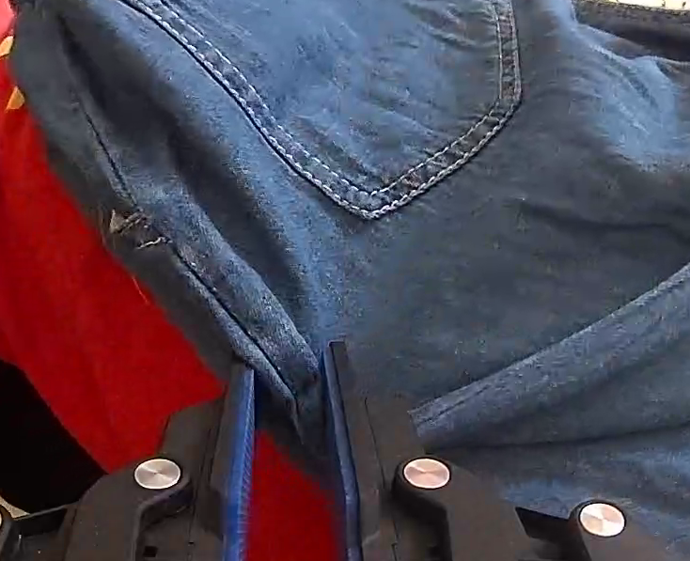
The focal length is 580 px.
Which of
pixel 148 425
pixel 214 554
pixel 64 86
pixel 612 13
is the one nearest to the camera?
pixel 214 554

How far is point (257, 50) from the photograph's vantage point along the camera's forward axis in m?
0.143

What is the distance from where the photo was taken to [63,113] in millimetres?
127

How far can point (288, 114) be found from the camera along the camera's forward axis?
143 millimetres

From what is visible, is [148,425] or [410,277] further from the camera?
[148,425]

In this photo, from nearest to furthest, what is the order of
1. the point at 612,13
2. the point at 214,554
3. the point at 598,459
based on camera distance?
1. the point at 214,554
2. the point at 598,459
3. the point at 612,13

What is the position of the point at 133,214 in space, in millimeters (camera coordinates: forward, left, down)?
(120, 46, -14)

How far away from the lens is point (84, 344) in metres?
0.167

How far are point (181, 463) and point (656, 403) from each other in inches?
3.60

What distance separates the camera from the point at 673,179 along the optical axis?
0.119 meters

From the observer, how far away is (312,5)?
0.519 ft

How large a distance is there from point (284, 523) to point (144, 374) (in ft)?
0.189

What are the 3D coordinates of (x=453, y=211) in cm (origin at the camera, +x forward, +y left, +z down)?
(13.3, -2.6, -1.6)

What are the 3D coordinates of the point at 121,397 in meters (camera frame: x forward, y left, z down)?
(0.158, 0.064, 0.035)

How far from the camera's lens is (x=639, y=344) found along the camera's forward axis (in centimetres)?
10.7

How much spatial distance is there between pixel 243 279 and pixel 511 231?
0.061 m

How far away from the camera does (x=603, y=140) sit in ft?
0.412

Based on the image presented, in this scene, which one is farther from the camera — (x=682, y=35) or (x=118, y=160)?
(x=682, y=35)

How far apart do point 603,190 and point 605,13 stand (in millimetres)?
100

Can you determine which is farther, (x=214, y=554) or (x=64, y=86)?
(x=64, y=86)

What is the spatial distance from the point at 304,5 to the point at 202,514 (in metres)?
0.142

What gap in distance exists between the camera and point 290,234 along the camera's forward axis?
0.419ft

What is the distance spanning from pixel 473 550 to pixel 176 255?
0.084m
